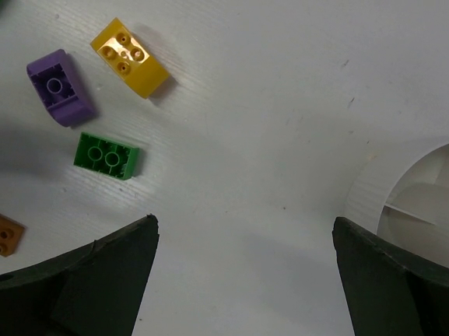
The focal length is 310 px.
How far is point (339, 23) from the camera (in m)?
0.284
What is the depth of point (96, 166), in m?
0.276
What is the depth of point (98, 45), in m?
0.247
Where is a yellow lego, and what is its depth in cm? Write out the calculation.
Pixel: (114, 44)
Opposite edges: (116, 71), (142, 46)
Span in the image = sqrt((142 - 116)**2 + (71 - 46)**2) = 36 px
Physical span ~ 3.0 cm
Distance from the camera = focal length * physical span / span in the image = 310 * 3.0 / 36 = 25.8 cm
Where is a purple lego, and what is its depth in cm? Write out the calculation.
Pixel: (52, 74)
Opposite edges: (41, 99), (80, 80)
Span in the image = sqrt((80 - 41)**2 + (99 - 80)**2) = 43 px
Physical span ~ 3.7 cm
Distance from the camera = focal length * physical span / span in the image = 310 * 3.7 / 43 = 26.7 cm
